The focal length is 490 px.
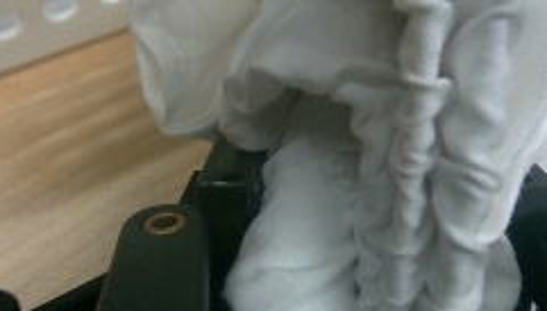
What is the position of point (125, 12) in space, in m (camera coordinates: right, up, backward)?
(-0.044, 0.043, -0.150)

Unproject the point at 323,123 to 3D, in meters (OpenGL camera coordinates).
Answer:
(0.009, 0.005, -0.083)

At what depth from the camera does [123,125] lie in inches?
5.74

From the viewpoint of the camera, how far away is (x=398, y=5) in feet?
0.200

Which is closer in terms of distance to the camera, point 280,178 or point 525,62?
point 525,62

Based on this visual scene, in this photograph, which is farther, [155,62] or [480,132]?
[155,62]

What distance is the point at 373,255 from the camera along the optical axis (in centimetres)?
7.4

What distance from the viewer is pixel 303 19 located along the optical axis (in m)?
0.075

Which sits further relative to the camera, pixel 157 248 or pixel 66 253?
pixel 66 253

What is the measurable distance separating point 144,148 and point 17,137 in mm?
34

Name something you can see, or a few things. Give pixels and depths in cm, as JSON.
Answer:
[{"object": "cloth", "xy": [396, 150], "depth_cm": 6.5}]

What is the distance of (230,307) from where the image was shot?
2.95 inches

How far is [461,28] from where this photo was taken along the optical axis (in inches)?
2.31

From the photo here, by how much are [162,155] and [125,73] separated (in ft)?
0.098

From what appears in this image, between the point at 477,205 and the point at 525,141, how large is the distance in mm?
10

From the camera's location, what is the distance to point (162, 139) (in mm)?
146

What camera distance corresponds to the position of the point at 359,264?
0.076 m

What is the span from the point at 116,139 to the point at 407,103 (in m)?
0.102
